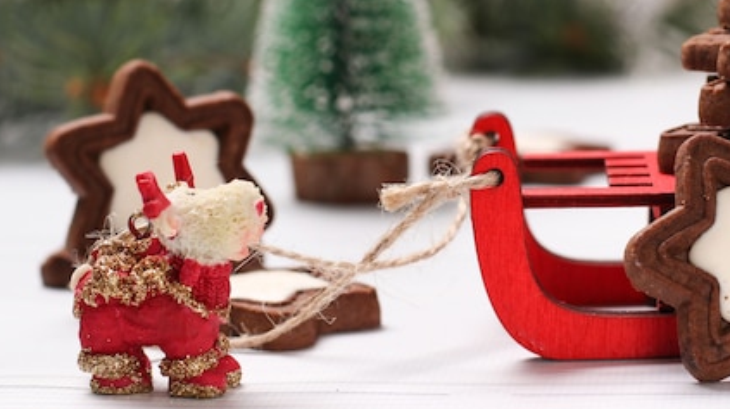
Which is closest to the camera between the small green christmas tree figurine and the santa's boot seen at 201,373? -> santa's boot
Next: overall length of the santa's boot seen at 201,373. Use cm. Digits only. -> 1.4
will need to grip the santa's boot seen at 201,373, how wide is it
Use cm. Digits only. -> 0.8
